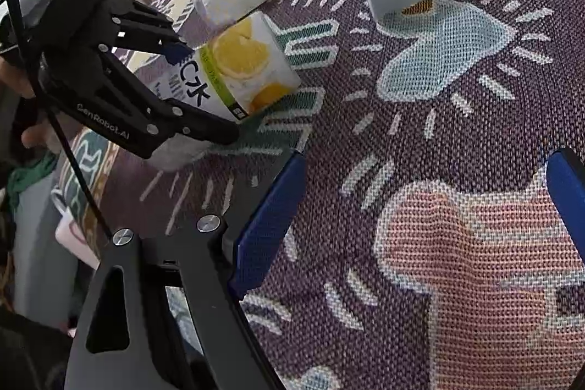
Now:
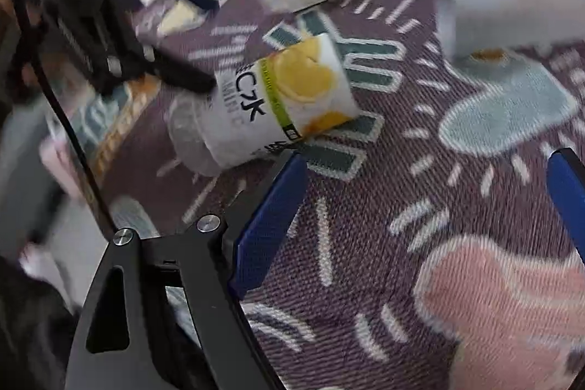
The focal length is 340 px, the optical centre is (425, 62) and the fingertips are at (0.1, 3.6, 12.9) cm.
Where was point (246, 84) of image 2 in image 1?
[189, 72]
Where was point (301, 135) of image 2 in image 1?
[247, 112]
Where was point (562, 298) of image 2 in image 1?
[532, 231]
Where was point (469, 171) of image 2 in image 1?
[409, 117]
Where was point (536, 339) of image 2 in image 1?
[514, 280]
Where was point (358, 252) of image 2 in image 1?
[316, 221]
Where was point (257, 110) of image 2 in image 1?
[202, 95]
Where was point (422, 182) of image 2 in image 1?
[365, 139]
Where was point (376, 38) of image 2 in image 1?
[312, 21]
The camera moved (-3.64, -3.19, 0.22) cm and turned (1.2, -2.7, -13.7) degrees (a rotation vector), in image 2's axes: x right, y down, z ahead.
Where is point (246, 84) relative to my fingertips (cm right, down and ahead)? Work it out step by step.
Match in image 1: (189, 72)
Lens distortion: too large to triangulate
Depth by eye ~ 19.1 cm
Right of the camera ~ -11.3 cm
Down from the camera ~ 1.4 cm
From the fingertips = (right, down, depth) - fingertips = (-11.3, 1.4, 19.1) - (0.1, 3.6, 12.9) = (-11.4, -2.2, 6.2) cm
Between the fingers? no
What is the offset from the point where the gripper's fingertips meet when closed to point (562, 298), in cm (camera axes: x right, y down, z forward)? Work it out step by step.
Match in image 1: (532, 231)
Lens distortion: too large to triangulate
Depth by eye ~ 14.0 cm
Right of the camera ~ 7.4 cm
Down from the camera ~ 12.8 cm
From the fingertips = (right, down, depth) - fingertips = (7.4, 12.8, 14.0) - (0.1, 3.6, 12.9) = (7.3, 9.2, 1.1) cm
Between the fingers? no
